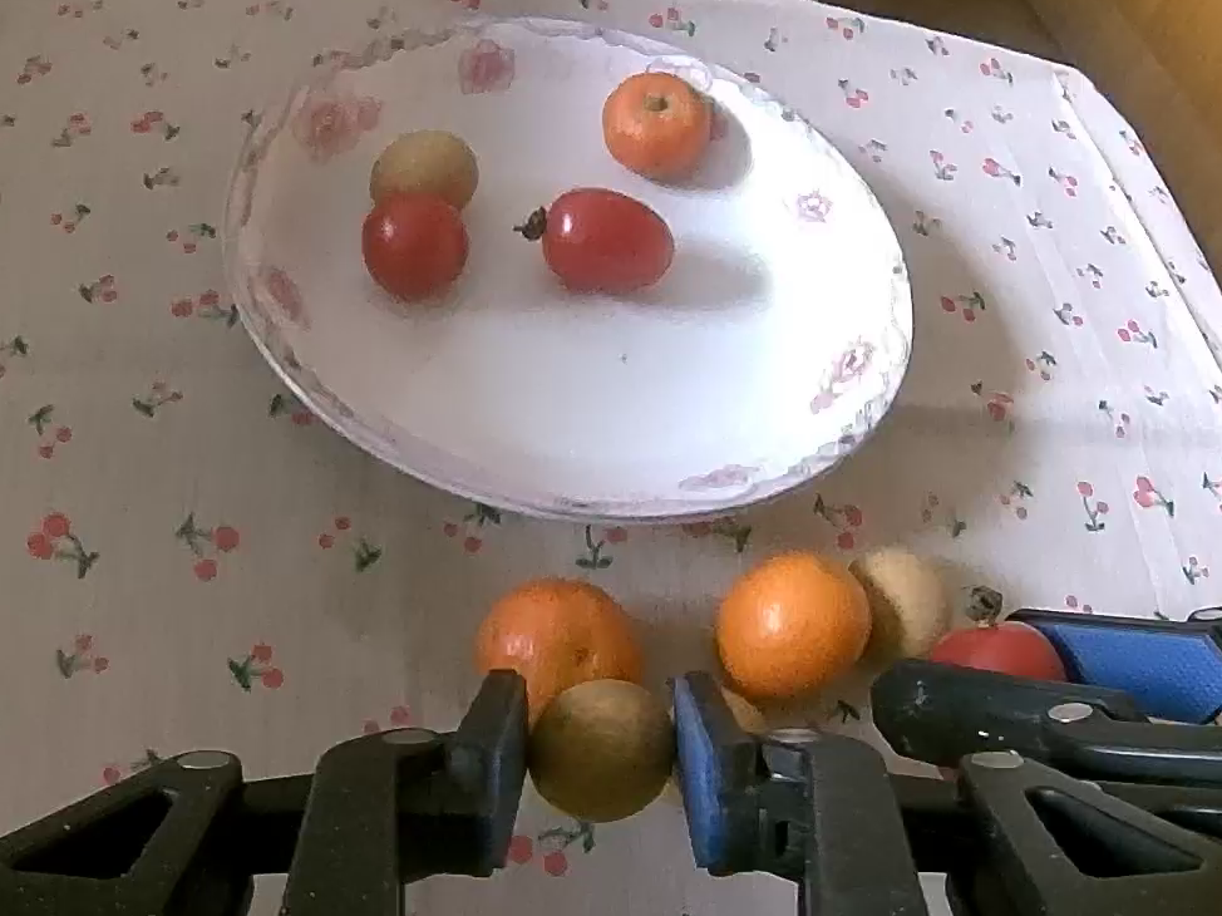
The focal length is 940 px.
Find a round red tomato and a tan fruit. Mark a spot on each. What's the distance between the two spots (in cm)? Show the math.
Round red tomato: at (413, 234), depth ≈ 23.0 cm
Tan fruit: at (601, 743), depth ≈ 13.7 cm
Gap across the image ≈ 11.3 cm
Depth gap = 23.0 − 13.7 = 9.3 cm
Straight-line distance = √(gap across the image² + depth gap²) = √(11.3² + 9.3²) = 14.6 cm
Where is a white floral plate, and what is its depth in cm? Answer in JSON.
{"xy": [706, 393], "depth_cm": 25.2}
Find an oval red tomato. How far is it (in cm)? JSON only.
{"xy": [1005, 648], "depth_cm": 16.5}
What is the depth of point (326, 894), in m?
0.071
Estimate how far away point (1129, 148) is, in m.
0.390
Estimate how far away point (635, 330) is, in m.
0.259
